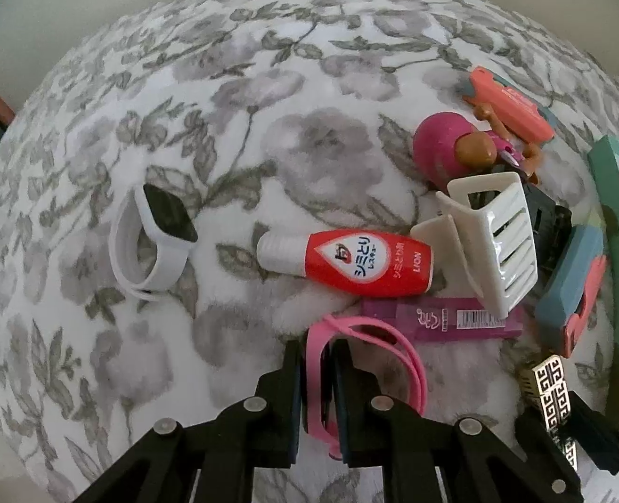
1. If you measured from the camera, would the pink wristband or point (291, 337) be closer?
The pink wristband, by the look of it.
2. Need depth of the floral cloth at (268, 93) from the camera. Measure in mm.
Its depth is about 179 mm.
